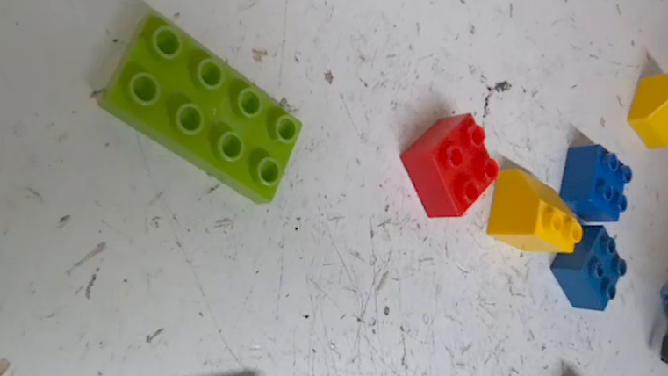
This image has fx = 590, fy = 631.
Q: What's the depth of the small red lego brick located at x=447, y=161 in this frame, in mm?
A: 245
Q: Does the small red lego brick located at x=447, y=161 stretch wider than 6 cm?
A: Nope
